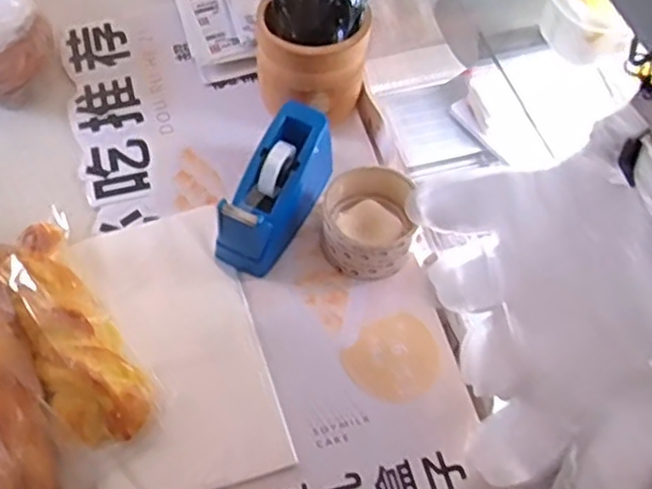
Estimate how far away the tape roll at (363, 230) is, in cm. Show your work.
Opposite edges: (370, 166), (370, 280)
True size: about 10.0 cm
Apparent size = 280 - 166 = 114 px
Focal length: about 660 px
Depth = focal length * true size / apparent size = 660 * 10.0 / 114 = 57.9 cm
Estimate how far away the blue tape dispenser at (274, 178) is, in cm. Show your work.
Opposite edges: (324, 113), (227, 264)
True size: about 15.5 cm
Apparent size = sqrt((324 - 227)^2 + (264 - 113)^2) = 179 px
Depth = focal length * true size / apparent size = 660 * 15.5 / 179 = 57.2 cm
